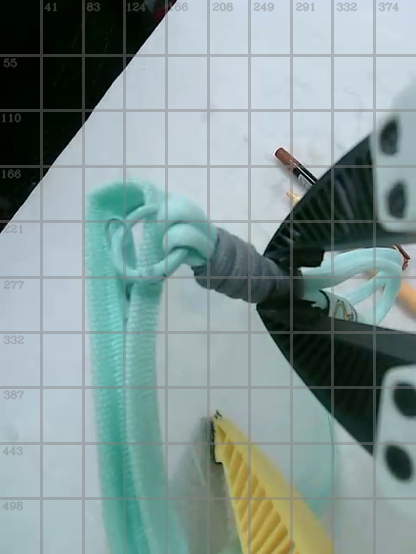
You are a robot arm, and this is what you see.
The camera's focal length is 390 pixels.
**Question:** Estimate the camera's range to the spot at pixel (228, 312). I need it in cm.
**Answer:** 31.8 cm

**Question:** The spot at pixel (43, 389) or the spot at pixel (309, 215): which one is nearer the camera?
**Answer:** the spot at pixel (309, 215)

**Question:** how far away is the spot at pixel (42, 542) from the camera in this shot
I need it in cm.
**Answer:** 33.4 cm

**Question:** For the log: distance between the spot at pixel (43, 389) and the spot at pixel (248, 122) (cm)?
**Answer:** 31.1 cm

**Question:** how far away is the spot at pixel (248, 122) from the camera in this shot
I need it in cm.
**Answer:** 35.1 cm

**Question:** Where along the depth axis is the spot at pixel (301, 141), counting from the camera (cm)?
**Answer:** 32.8 cm

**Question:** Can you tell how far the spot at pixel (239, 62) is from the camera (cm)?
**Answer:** 36.6 cm

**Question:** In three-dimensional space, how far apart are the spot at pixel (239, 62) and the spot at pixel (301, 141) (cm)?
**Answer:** 10.7 cm

